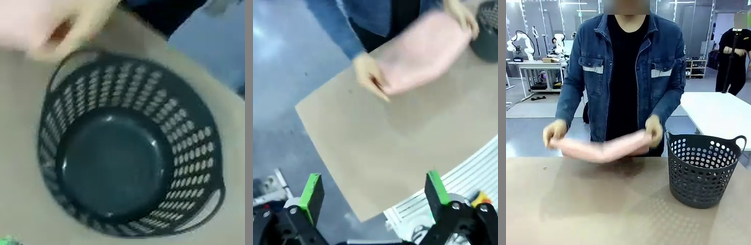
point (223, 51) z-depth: 1865 millimeters
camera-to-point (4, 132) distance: 741 millimeters
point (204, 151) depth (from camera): 626 millimeters
